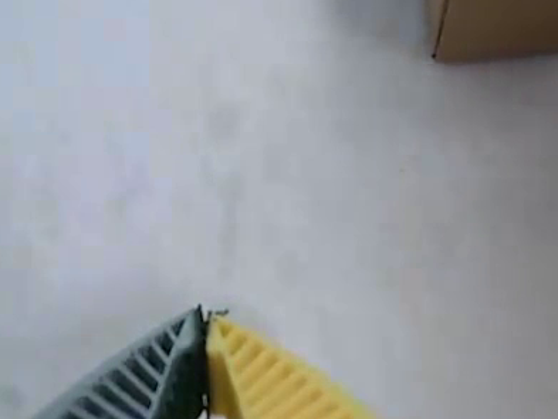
distance from camera to the point at 64,406 (inches): 3.9
depth reading for the point at 266,298 (inches): 6.7
farther from lens, the point at 460,287 or the point at 412,44: point at 412,44
line length the point at 64,406 to the point at 266,298 (inches): 3.1
straight-line distance the point at 412,44 to the point at 269,2 (inches): 1.9
the point at 50,94 depth estimate (inches): 7.9
depth of the point at 269,2 (inches): 8.2
